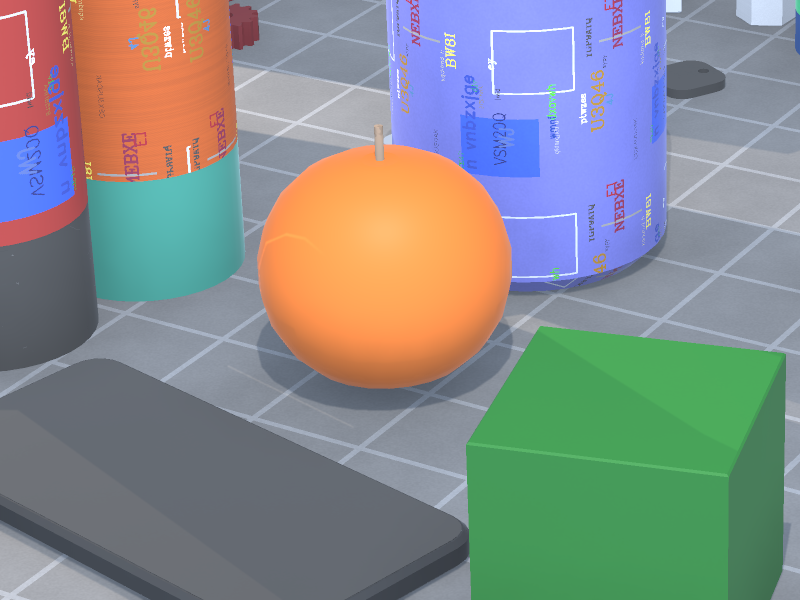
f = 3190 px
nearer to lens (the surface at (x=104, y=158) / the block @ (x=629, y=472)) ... the block @ (x=629, y=472)
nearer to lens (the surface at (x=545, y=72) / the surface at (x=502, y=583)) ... the surface at (x=502, y=583)
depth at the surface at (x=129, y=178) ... 952 mm
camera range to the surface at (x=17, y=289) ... 923 mm
